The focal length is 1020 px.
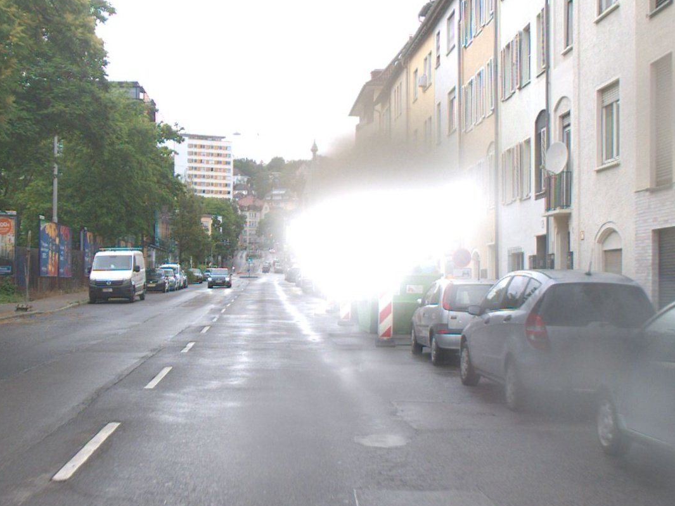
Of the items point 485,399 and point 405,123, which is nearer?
point 485,399

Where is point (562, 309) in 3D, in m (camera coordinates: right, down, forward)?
(2.51, 0.61, 11.60)

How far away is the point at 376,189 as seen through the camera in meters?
71.6

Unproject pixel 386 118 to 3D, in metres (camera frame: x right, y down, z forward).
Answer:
(3.13, -8.17, 65.43)

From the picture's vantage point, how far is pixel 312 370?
15.5 meters

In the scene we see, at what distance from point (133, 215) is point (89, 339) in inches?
1736

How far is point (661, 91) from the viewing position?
19.9 m

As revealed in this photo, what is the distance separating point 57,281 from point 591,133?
110 ft

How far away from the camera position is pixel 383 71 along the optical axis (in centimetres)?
7221

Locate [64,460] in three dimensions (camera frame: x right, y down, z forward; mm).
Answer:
(-2177, 1582, 8039)

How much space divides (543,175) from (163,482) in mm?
23354

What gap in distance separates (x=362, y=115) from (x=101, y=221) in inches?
864

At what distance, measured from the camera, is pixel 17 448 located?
29.1ft

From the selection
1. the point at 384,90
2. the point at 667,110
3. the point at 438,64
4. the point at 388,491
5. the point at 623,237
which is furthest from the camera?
the point at 384,90

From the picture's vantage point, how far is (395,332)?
21566mm

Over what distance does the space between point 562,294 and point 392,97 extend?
163 feet

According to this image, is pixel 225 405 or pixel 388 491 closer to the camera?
pixel 388 491

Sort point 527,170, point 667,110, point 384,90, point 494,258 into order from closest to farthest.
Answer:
1. point 667,110
2. point 527,170
3. point 494,258
4. point 384,90

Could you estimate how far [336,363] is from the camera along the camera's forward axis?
17.2 m

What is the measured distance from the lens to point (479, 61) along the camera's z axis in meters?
38.2

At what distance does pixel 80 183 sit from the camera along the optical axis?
63466 mm

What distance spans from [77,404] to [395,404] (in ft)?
12.1

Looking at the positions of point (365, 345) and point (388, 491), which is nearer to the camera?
point (388, 491)
